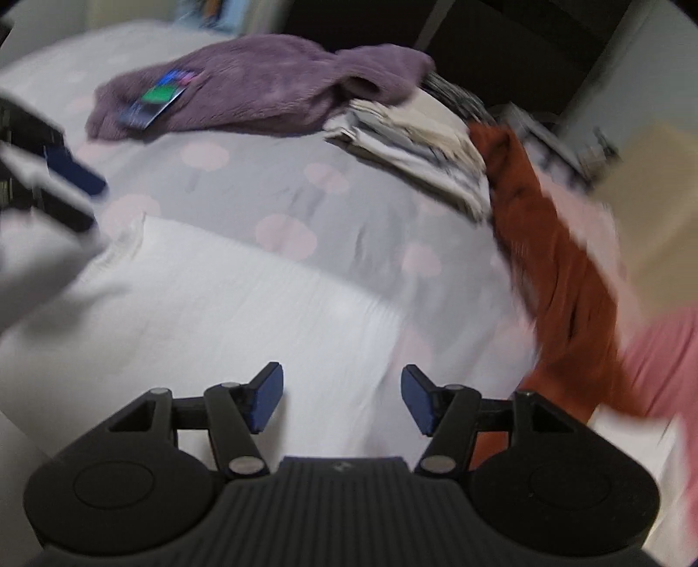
depth from camera for the phone seen at x=155, y=103
(Unit: centimetres) Answer: 36.9 centimetres
Which is closer to where the photo was taken from, the spot at pixel x=452, y=330 or the spot at pixel x=115, y=395? Answer: the spot at pixel x=115, y=395
What is the depth value of the spot at pixel x=106, y=176? (Unit: centimetres) Answer: 31.5 centimetres
What's the distance from my viewpoint to the spot at pixel x=337, y=147? (Unit: centimetres) Answer: 52.6 centimetres
Camera distance of the spot at pixel x=89, y=366? (Unit: centimetres) Answer: 20.0 centimetres
Quick one: depth of the spot at pixel x=300, y=245? (Unit: centimetres) Answer: 36.4 centimetres
